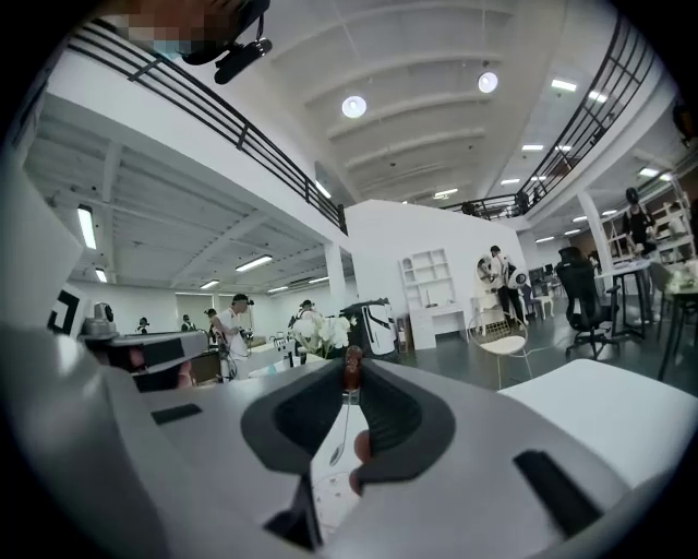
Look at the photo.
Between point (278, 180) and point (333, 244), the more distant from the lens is point (333, 244).
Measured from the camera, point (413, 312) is 10.1 ft away.
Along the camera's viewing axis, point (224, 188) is 4.4 ft out.
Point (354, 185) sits 22.8 ft from the camera.
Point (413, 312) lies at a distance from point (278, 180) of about 10.7 ft.
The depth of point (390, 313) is 11.2 ft.
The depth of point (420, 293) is 11.3 ft.
